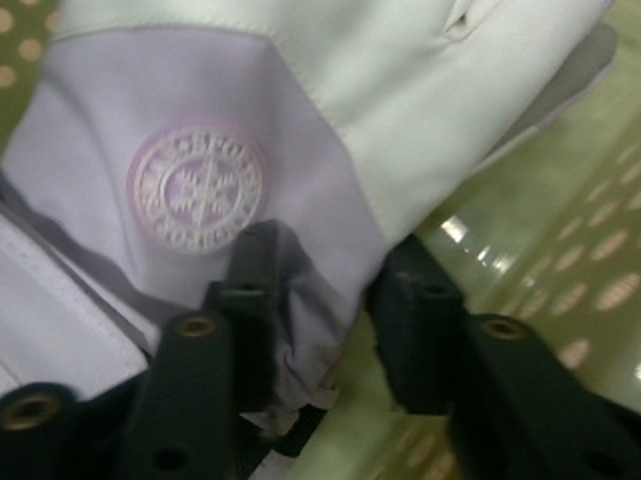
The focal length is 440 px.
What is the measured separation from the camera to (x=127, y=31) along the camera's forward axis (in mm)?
83

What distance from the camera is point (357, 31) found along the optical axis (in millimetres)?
85

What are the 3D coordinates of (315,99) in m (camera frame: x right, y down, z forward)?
(-0.001, -0.027, 0.084)

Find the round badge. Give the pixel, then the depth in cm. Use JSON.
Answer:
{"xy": [197, 187], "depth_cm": 8.3}

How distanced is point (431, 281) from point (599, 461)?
3.7 cm

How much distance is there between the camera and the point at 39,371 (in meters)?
0.07

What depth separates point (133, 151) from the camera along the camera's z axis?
82 mm

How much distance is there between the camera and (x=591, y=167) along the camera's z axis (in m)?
0.16

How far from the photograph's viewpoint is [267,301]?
0.246 feet

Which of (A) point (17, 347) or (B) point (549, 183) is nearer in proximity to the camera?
(A) point (17, 347)

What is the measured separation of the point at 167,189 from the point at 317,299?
36 mm

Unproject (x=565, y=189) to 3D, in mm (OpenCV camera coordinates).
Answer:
(83, -17, 156)

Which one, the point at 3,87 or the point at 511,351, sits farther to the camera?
the point at 3,87

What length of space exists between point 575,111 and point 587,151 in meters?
0.02

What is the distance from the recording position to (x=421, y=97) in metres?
0.09

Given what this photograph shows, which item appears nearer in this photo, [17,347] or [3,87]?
[17,347]

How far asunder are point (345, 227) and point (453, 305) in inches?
0.92

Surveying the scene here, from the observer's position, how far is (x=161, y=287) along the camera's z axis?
81mm
